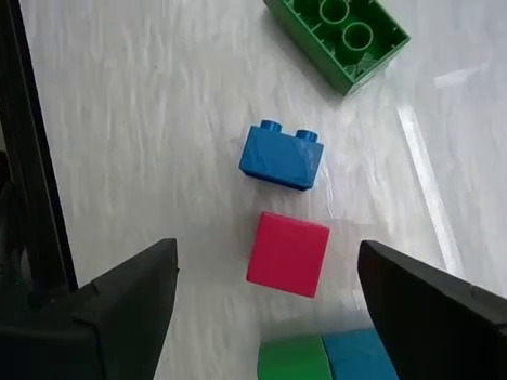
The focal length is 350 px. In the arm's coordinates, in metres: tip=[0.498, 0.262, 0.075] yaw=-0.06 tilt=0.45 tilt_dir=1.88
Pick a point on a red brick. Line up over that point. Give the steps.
Red brick: pixel (288, 254)
Going straight down, the gripper lands at: (280, 246)
Error right in the image: about 0.003 m
Error up in the image: about -0.004 m
Image right, in the arm's axes = (cos(yaw), sin(yaw)) = (cos(-0.06), sin(-0.06)) = (0.998, -0.060)
Image up, in the arm's axes = (-sin(yaw), cos(yaw)) = (0.060, 0.998)
Move = error right * image right + error up * image up = 0.003 * (0.998, -0.060) + (-0.004) * (0.060, 0.998) = (0.003, -0.004) m
Target = tip + move = (0.498, 0.262) + (0.003, -0.004) = (0.501, 0.258) m
Distance to move = sqrt(0.003^2 + (-0.004)^2) = 0.005 m
Lined up before moving (within 0.02 m)? 0.005 < 0.02, so yes
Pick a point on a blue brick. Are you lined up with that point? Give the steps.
Blue brick: pixel (282, 154)
Going straight down, the gripper lands at: (280, 246)
Error right in the image: about 0.001 m
Error up in the image: about 0.037 m
Image right, in the arm's axes = (cos(yaw), sin(yaw)) = (cos(-0.06), sin(-0.06)) = (0.998, -0.060)
Image up, in the arm's axes = (-sin(yaw), cos(yaw)) = (0.060, 0.998)
Move = error right * image right + error up * image up = 0.001 * (0.998, -0.060) + 0.037 * (0.060, 0.998) = (0.003, 0.037) m
Target = tip + move = (0.498, 0.262) + (0.003, 0.037) = (0.501, 0.299) m
Distance to move = sqrt(0.003^2 + 0.037^2) = 0.037 m
Lined up (within 0.02 m)? 0.037 >= 0.02, so no
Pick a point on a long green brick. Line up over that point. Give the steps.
Long green brick: pixel (339, 36)
Going straight down, the gripper lands at: (280, 246)
Error right in the image: about 0.026 m
Error up in the image: about 0.094 m
Image right, in the arm's axes = (cos(yaw), sin(yaw)) = (cos(-0.06), sin(-0.06)) = (0.998, -0.060)
Image up, in the arm's axes = (-sin(yaw), cos(yaw)) = (0.060, 0.998)
Move = error right * image right + error up * image up = 0.026 * (0.998, -0.060) + 0.094 * (0.060, 0.998) = (0.032, 0.092) m
Target = tip + move = (0.498, 0.262) + (0.032, 0.092) = (0.530, 0.354) m
Distance to move = sqrt(0.032^2 + 0.092^2) = 0.097 m
Lined up before moving (within 0.02 m)? 0.097 >= 0.02, so no
